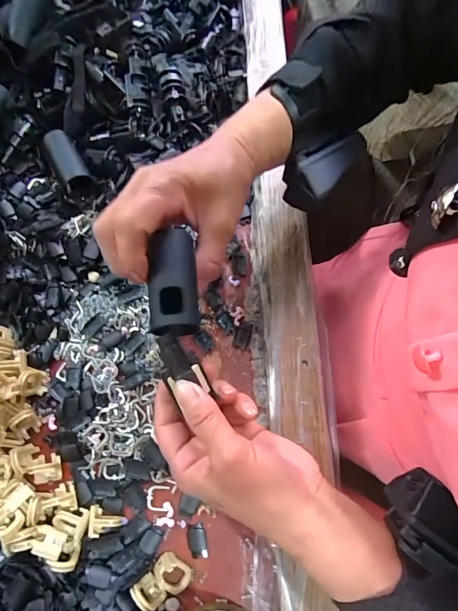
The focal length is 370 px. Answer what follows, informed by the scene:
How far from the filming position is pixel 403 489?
0.697ft

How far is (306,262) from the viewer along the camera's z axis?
13.77 inches

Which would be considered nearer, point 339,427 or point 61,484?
point 61,484

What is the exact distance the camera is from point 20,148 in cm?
38.6

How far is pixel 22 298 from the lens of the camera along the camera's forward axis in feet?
1.079

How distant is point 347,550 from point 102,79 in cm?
43.8

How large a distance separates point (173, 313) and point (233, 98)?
293 millimetres

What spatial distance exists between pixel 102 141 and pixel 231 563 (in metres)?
0.401

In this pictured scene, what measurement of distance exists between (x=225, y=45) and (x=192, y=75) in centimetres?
6.7

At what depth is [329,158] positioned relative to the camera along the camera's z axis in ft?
0.967

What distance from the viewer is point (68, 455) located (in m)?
0.279

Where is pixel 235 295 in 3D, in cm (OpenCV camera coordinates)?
(0.4, -0.5, 34.6)

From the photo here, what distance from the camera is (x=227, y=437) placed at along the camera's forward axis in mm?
193

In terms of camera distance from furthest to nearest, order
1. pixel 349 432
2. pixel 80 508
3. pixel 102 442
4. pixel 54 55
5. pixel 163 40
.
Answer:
1. pixel 163 40
2. pixel 54 55
3. pixel 349 432
4. pixel 102 442
5. pixel 80 508

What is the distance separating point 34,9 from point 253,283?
322mm

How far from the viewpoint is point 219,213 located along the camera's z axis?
0.806 ft

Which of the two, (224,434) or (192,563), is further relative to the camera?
(192,563)

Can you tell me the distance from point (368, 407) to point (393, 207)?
28.3 cm

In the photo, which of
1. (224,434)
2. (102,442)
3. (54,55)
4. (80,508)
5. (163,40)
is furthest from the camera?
(163,40)

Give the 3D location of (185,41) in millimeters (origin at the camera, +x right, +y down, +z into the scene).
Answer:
(-49, -272, 435)

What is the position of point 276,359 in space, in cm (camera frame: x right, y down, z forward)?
(3.7, 4.8, 30.8)

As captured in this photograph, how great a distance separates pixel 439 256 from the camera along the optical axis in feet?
0.629

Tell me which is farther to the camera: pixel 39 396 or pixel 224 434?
pixel 39 396
